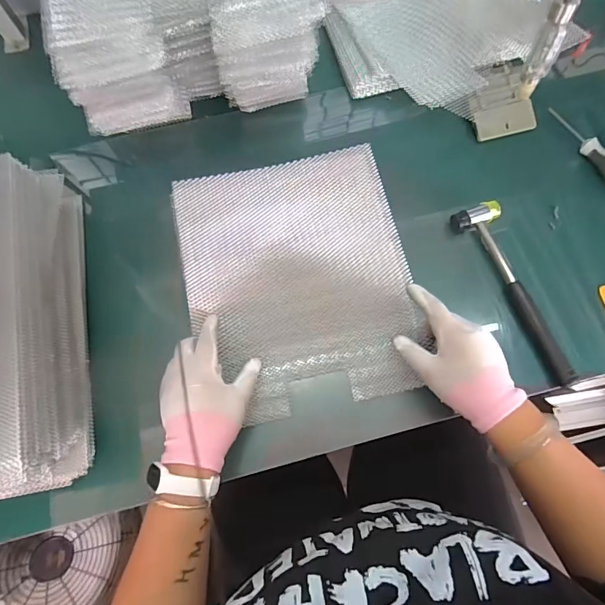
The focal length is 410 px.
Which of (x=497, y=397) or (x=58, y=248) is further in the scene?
(x=58, y=248)

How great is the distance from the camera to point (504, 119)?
1.889 ft

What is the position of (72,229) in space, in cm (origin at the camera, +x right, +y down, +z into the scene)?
(-29.8, -9.4, 52.9)

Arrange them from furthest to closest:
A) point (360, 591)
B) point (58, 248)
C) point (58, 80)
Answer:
point (58, 248) > point (58, 80) > point (360, 591)

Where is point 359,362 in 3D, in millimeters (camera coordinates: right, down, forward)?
(68, 72, 490)

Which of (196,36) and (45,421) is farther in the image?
(196,36)

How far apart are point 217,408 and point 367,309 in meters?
0.217

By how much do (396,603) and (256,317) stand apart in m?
0.327

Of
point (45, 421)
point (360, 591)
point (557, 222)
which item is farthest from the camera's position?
point (557, 222)

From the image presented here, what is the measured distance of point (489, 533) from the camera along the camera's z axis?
283 millimetres

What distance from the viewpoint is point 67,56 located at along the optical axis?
0.411 metres

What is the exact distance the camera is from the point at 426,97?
1.820 feet

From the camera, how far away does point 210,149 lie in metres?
0.759

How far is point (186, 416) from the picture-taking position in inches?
16.33

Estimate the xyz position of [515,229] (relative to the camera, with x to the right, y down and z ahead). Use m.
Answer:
(0.463, -0.158, 0.887)

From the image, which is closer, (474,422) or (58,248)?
(474,422)

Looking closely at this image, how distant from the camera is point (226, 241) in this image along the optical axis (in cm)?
52.7

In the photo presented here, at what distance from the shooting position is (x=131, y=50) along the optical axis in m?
0.419

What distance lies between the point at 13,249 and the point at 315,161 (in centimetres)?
37.5

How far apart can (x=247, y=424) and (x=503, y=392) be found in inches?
10.83

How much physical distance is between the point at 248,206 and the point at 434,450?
0.475 m

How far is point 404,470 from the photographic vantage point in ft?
2.212

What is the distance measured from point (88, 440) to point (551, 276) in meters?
0.867
